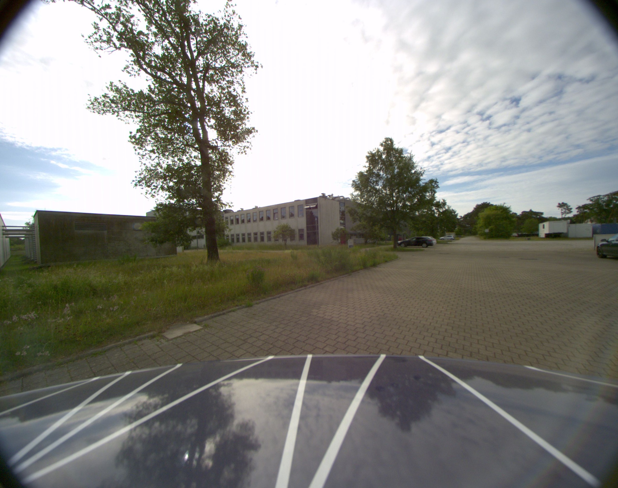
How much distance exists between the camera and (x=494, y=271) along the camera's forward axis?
964 centimetres

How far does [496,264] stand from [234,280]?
1433 cm

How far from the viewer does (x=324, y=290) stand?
684cm

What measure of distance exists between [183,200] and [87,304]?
6.82 m

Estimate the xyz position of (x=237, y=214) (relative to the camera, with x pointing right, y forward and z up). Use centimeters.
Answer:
(-1547, 4622, 672)

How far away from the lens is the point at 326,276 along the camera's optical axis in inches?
326

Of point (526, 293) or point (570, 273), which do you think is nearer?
point (526, 293)

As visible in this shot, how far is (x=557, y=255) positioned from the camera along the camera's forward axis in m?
16.0

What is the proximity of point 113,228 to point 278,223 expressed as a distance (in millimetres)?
23727

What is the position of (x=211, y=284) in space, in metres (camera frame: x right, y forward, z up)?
(-3.38, 7.44, -1.30)

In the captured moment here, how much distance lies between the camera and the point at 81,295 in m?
5.30

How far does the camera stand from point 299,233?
3621 centimetres

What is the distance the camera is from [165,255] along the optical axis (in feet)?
69.0

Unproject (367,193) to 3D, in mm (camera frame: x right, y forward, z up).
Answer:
(5979, 22588, 5518)

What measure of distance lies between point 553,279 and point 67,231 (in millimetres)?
27817

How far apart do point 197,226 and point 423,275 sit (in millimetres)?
11817

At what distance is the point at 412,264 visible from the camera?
13105 mm

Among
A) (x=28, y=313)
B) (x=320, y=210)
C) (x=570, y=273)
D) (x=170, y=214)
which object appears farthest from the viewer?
(x=320, y=210)

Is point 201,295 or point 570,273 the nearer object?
point 201,295

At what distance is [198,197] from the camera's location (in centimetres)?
1118

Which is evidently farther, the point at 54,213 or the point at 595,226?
the point at 595,226

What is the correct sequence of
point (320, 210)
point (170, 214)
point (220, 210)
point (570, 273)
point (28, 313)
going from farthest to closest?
point (320, 210) > point (220, 210) > point (170, 214) > point (570, 273) > point (28, 313)

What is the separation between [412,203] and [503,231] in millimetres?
59316
